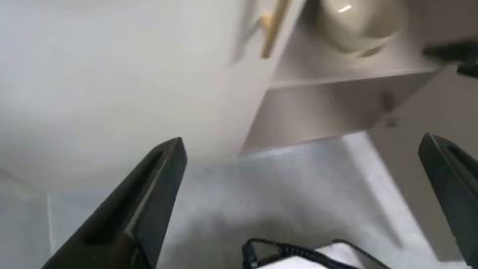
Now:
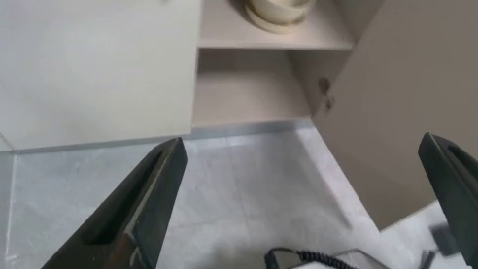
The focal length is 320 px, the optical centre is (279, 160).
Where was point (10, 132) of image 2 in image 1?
[43, 186]
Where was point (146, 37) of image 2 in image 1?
[206, 94]
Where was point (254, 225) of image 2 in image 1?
hidden
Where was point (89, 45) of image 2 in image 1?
[138, 110]
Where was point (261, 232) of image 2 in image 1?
hidden
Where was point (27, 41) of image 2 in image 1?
[65, 118]
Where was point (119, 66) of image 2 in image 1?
[170, 122]
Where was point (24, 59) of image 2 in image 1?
[61, 132]
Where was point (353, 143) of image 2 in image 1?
[420, 171]
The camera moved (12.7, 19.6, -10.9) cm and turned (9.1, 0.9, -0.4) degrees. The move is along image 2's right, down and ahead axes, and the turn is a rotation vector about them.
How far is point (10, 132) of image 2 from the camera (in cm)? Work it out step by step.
Match in image 1: (43, 186)
Lens distortion: small
With the camera's turn undone = (43, 186) rotated by (-9.1, -0.9, 0.4) degrees = (29, 237)
Parallax in y = 237 - 132 = 105 px
Pixels from centre = 237 - 160 = 77 px
Depth = (focal length * move down - pixels from centre * move ahead) / parallax = (320 * 19.6 - 77 * (-10.9)) / 105 = (6272 - (-839.3)) / 105 = 7111.3 / 105 = 67.7 cm
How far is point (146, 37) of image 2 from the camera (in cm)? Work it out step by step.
Match in image 1: (206, 94)
Lens distortion: small
With the camera's turn undone = (206, 94) rotated by (-9.1, -0.9, 0.4) degrees = (202, 145)
Parallax in y = 145 - 37 = 108 px
Pixels from centre = 145 - 160 = -15 px
Depth = (focal length * move down - pixels from centre * move ahead) / parallax = (320 * 19.6 - (-15) * (-10.9)) / 108 = (6272 - 163.5) / 108 = 6108.5 / 108 = 56.6 cm
